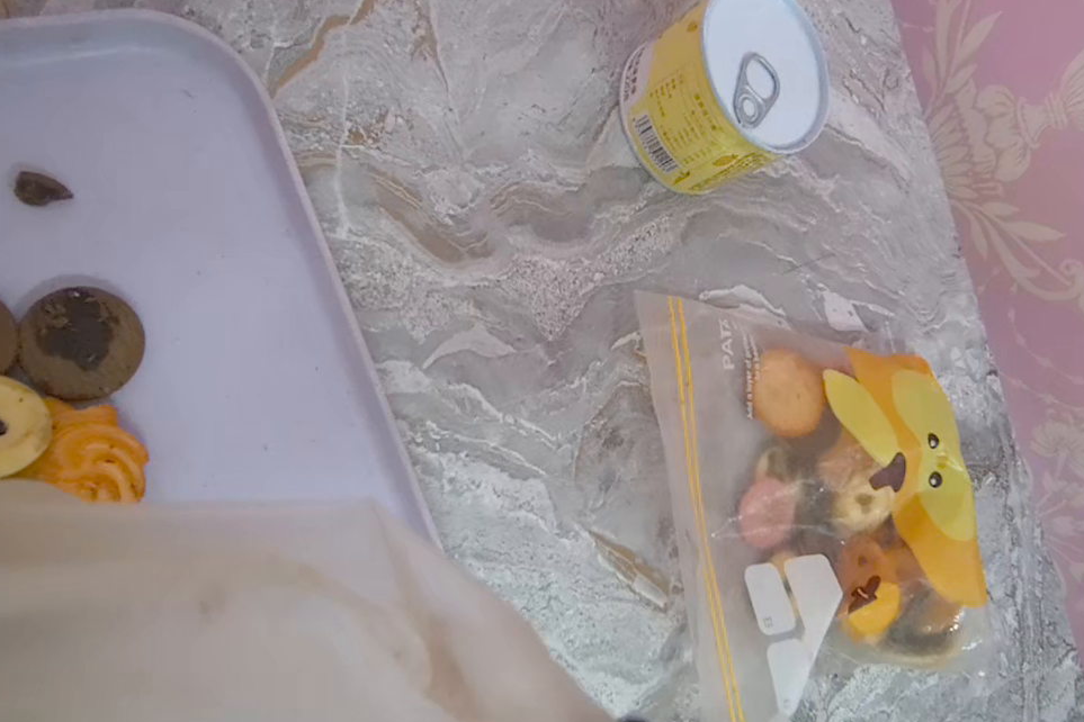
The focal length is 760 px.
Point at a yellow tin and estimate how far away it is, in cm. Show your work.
Position in the image: (723, 89)
Edge pixels: (625, 123), (818, 41)
Size in pixels = √((818 − 625)² + (123 − 41)²) = 210 px
Physical size ≈ 9.4 cm
Distance from the camera = focal length × physical size ÷ size in pixels = 760 × 9.4 ÷ 210 = 34.0 cm
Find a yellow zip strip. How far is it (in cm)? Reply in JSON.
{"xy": [684, 375], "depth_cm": 34.6}
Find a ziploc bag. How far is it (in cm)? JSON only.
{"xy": [820, 487], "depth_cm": 35.8}
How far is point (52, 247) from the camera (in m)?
0.222
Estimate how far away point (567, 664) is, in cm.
30.2
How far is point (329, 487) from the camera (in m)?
0.256
